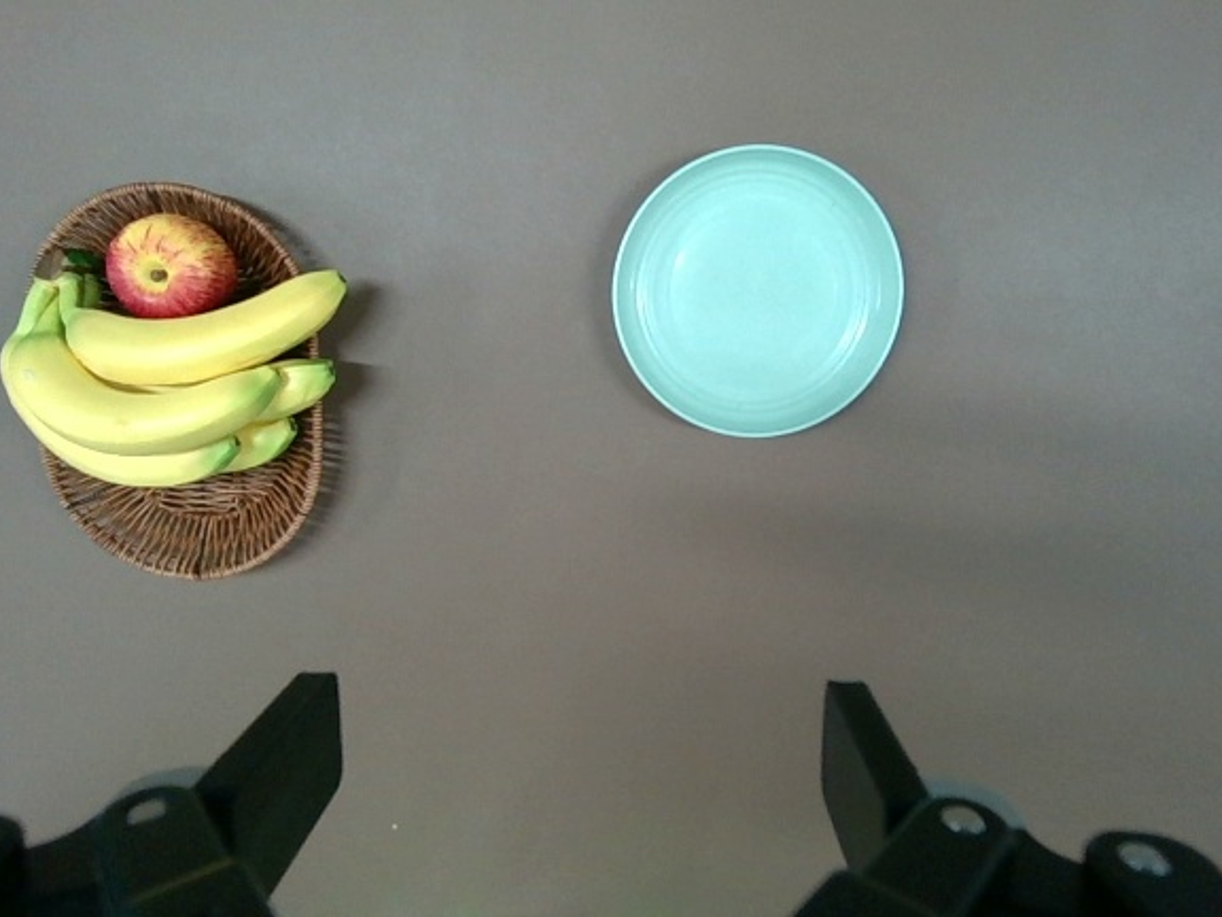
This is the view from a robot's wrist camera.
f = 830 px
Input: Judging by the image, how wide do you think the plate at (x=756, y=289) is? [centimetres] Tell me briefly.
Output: 20.0 centimeters or so.
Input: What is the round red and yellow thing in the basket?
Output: An apple
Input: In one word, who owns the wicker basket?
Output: Unknown
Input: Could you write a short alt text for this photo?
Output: A wicker basket of fruit sits to the left of an empty turquoise plate on a plain grey surface, with black gripper fingers in the foreground.
